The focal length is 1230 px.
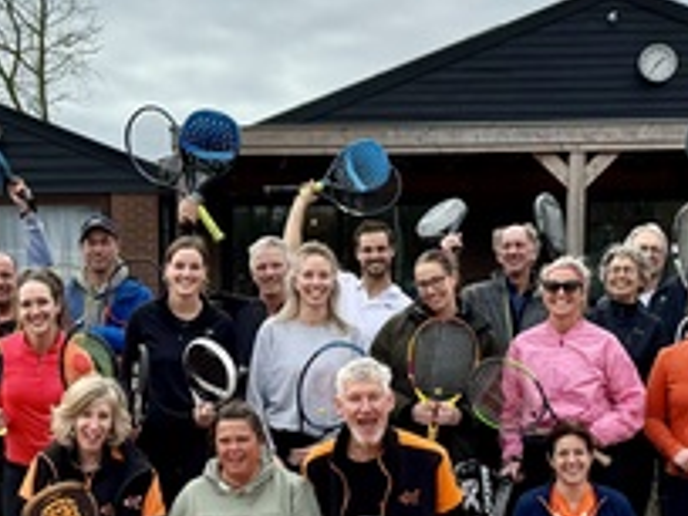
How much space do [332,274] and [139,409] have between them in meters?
1.13

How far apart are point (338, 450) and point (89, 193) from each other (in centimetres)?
1132

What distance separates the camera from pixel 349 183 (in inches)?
287

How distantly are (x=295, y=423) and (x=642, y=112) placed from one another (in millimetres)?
13637

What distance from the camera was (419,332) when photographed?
5.54m

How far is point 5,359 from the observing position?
553 cm

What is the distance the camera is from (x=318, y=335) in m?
5.68

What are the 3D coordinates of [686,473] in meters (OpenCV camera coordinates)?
(1.54, 0.99, 5.72)

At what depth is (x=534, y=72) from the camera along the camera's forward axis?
1826 cm

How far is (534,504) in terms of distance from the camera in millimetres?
5278

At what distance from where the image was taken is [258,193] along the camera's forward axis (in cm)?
1614

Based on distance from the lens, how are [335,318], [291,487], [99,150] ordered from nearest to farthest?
[291,487] < [335,318] < [99,150]

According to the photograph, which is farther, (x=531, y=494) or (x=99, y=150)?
(x=99, y=150)

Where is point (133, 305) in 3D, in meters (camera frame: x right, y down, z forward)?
(-1.17, 0.26, 6.73)

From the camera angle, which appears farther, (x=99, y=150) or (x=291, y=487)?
(x=99, y=150)

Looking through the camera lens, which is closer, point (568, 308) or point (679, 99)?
point (568, 308)

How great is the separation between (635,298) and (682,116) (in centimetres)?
1232

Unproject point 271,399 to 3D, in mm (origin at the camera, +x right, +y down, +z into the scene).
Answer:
(-339, 655, 5657)

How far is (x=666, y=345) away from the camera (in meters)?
6.35

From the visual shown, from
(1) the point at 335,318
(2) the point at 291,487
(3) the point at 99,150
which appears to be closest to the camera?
(2) the point at 291,487

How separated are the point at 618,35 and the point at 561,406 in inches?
538

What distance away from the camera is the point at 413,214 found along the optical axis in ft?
55.6

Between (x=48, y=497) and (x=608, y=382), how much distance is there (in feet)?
8.28
